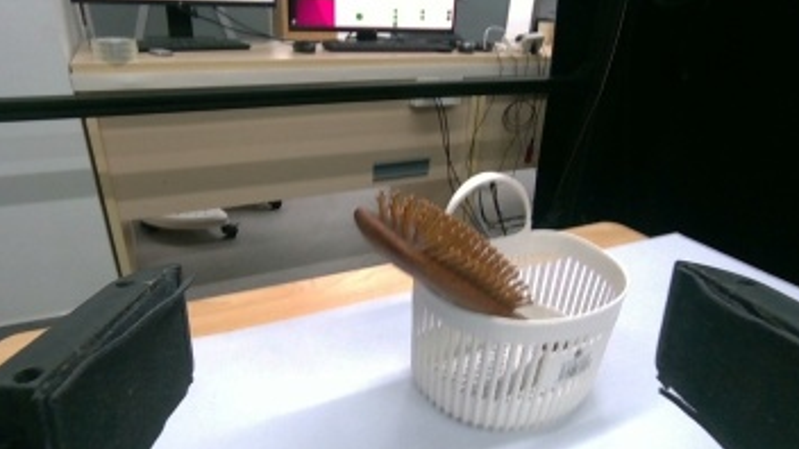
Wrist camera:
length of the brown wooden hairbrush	4.3 inches.
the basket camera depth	12.5 inches.
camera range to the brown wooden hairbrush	10.9 inches.
